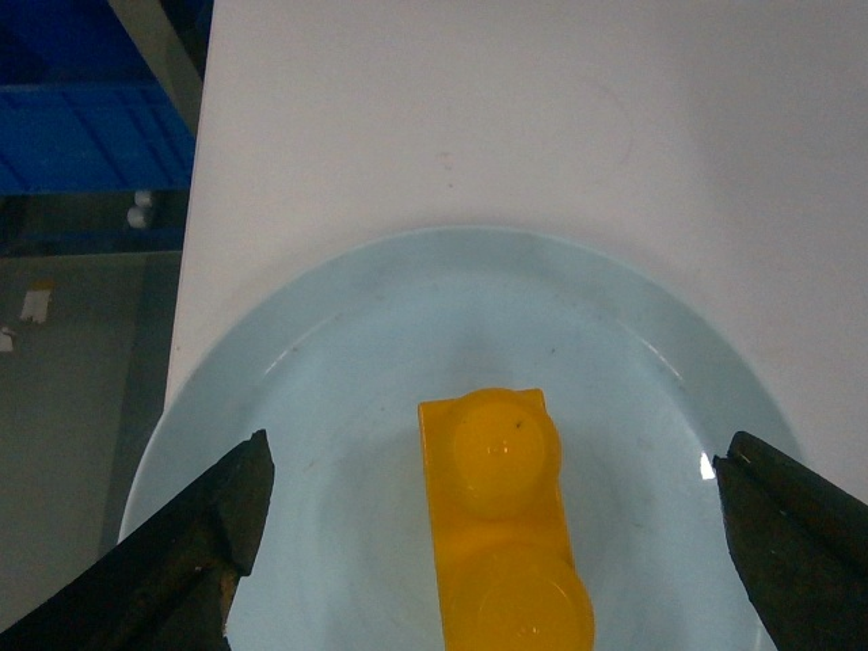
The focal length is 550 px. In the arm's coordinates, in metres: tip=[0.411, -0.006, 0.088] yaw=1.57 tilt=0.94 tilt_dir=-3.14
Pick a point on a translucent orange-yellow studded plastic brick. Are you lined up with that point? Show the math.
Translucent orange-yellow studded plastic brick: at (505, 529)
Going straight down, the gripper lands at: (488, 468)
Offset right in the picture ≈ 0.003 m
Offset up in the picture ≈ -0.010 m
Picture right, in the arm's axes = (cos(yaw), sin(yaw)) = (cos(1.57), sin(1.57)) = (0.001, 1.000)
Picture up, in the arm's axes = (-sin(yaw), cos(yaw)) = (-1.000, 0.001)
Move = offset right × picture right + offset up × picture up = 0.003 × (0.001, 1.000) + (-0.010) × (-1.000, 0.001) = (0.010, 0.003) m
Target = tip + move = (0.411, -0.006) + (0.010, 0.003) = (0.421, -0.003) m
Length of the move = √(0.010² + 0.003²) = 0.010 m
Lined up (within 0.02 m)? 0.010 < 0.02, so yes
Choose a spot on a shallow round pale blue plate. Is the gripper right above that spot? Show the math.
Shallow round pale blue plate: at (326, 393)
Going straight down, the gripper lands at: (488, 468)
Offset right in the picture ≈ -0.045 m
Offset up in the picture ≈ 0.034 m
Picture right, in the arm's axes = (cos(yaw), sin(yaw)) = (cos(1.57), sin(1.57)) = (0.001, 1.000)
Picture up, in the arm's axes = (-sin(yaw), cos(yaw)) = (-1.000, 0.001)
Move = offset right × picture right + offset up × picture up = -0.045 × (0.001, 1.000) + 0.034 × (-1.000, 0.001) = (-0.034, -0.045) m
Target = tip + move = (0.411, -0.006) + (-0.034, -0.045) = (0.377, -0.051) m
Length of the move = √((-0.034)² + (-0.045)²) = 0.056 m
Lined up (within 0.02 m)? 0.056 ≥ 0.02, so no
